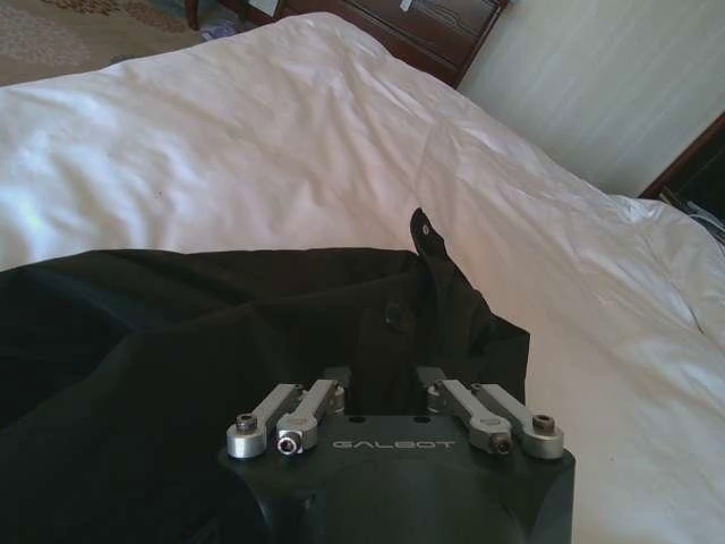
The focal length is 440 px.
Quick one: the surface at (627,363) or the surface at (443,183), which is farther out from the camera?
surface at (443,183)
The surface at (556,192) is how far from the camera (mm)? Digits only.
1077
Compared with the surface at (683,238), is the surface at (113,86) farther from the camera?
no
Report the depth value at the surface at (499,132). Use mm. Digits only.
1211
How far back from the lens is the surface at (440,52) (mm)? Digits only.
2546
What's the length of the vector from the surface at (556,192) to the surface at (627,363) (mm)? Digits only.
603
